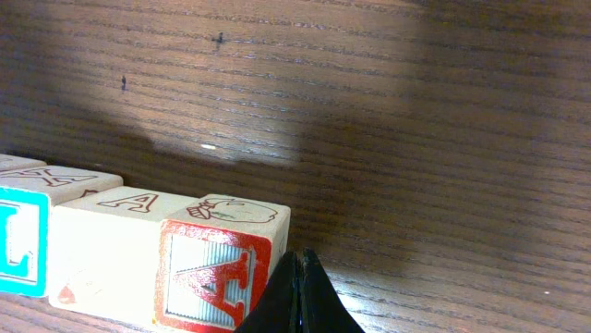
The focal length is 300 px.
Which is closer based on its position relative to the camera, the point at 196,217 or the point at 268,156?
the point at 196,217

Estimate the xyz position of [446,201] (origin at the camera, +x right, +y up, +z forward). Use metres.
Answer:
(0.048, -0.011, 0.093)

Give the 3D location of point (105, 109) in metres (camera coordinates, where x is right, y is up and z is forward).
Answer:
(-0.067, 0.020, 0.107)

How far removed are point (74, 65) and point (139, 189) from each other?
5.1 cm

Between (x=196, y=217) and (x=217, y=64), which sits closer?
(x=196, y=217)

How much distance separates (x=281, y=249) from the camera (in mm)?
88

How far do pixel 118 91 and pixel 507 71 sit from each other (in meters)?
0.126

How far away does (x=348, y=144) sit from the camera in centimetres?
9.6

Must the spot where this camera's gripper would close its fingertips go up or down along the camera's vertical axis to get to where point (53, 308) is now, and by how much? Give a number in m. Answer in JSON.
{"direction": "down", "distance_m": 0.023}

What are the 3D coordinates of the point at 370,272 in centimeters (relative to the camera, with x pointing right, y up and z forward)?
(2.6, -3.6, 9.9)

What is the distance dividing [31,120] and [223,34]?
8.1 cm

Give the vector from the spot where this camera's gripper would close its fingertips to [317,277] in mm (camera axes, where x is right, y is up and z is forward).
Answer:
(6, 8, -22)

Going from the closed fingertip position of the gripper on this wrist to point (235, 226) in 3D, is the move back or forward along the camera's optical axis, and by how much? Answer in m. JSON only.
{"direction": "back", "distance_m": 0.018}

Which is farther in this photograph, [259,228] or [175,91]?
[175,91]

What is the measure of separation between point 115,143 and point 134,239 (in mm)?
47

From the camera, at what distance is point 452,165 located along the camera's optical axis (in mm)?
92

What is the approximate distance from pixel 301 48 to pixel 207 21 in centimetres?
3.3

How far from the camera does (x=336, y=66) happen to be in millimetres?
94

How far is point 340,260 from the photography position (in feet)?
0.329

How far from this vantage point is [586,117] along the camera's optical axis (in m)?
0.085

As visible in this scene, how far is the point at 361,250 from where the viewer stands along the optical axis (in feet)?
0.325

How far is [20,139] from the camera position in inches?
4.47

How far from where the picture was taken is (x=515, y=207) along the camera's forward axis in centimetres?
9.0

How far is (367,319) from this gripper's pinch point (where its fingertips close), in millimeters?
32

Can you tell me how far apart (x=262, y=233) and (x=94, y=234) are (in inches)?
1.77
